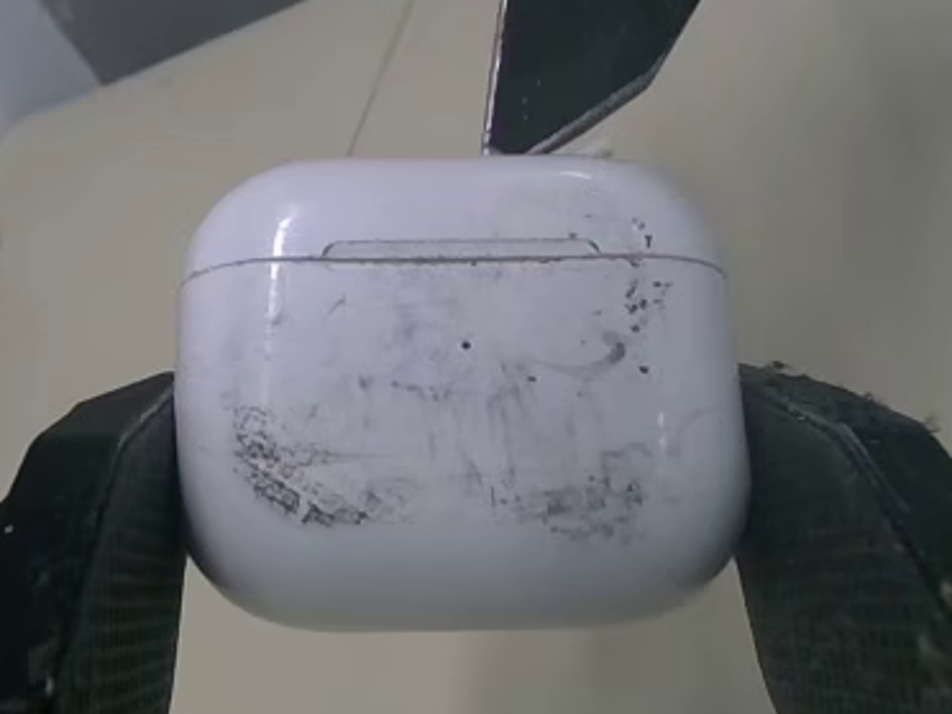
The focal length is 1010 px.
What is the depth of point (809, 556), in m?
0.078
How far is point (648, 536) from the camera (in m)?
0.083
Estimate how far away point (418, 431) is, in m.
0.085
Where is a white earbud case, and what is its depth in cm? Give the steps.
Pixel: (459, 385)
Edges: (178, 401), (735, 385)
Size in pixels = √((735 - 178)² + (401 - 385)²) = 557 px
Physical size ≈ 4.9 cm
Depth = focal length × physical size / size in pixels = 1010 × 4.9 / 557 = 8.9 cm
